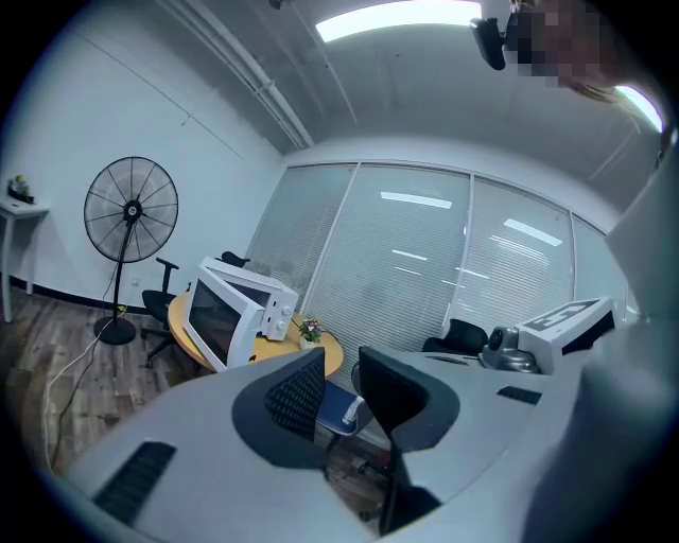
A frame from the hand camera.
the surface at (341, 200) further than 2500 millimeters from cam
No
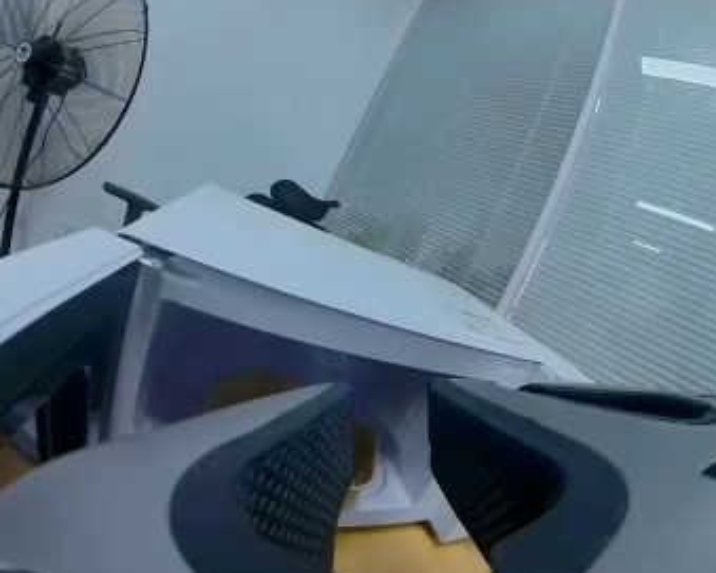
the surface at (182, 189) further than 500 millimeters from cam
Yes
